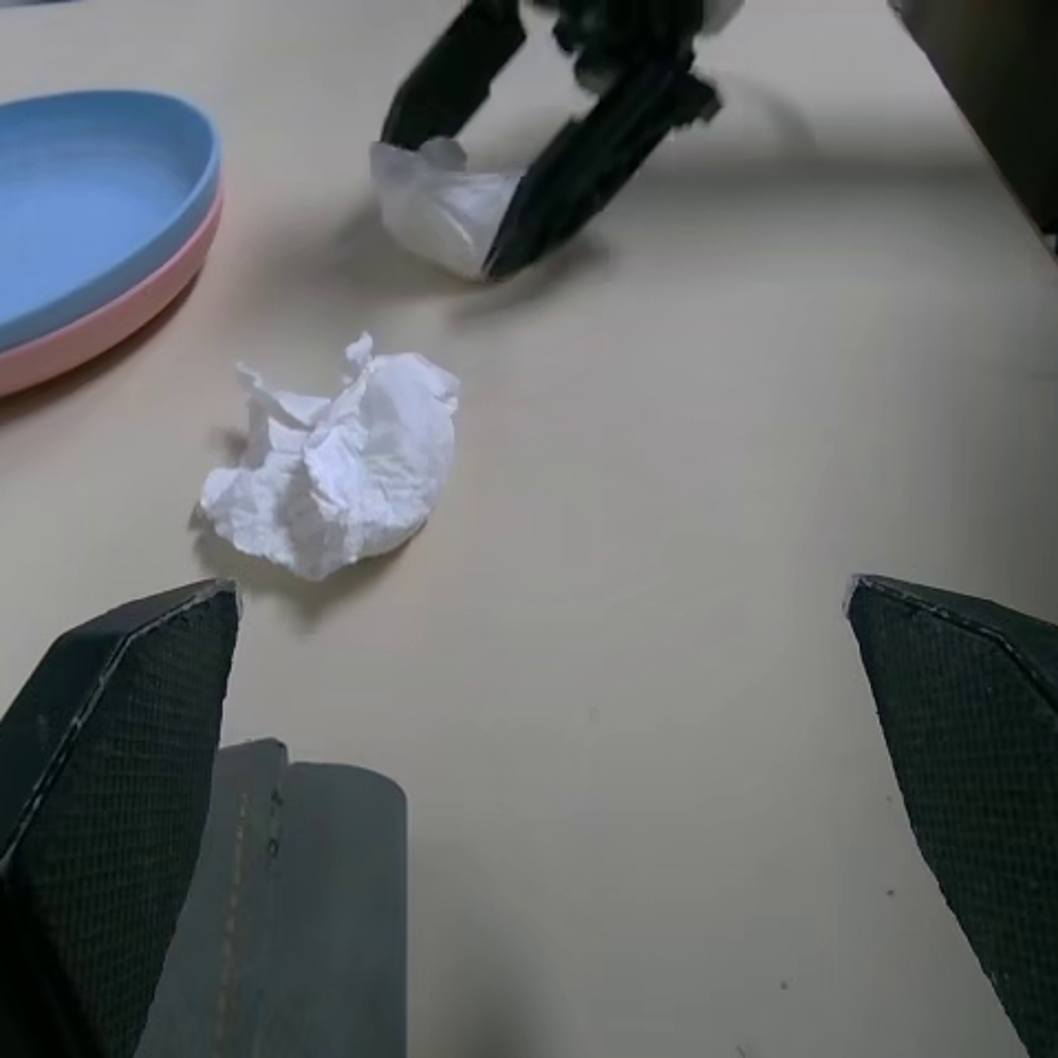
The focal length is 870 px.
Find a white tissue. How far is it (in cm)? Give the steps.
Location: (338, 479)
Edge pixels: (298, 573), (368, 336)
Span in pixels = sqrt((368 - 298)^2 + (573 - 336)^2) = 247 px
True span ≈ 6.2 cm
Distance from the camera = focal length * true span / span in pixels = 870 * 6.2 / 247 = 21.8 cm
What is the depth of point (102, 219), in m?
0.347
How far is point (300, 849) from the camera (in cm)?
13.6
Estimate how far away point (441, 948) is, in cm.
15.3
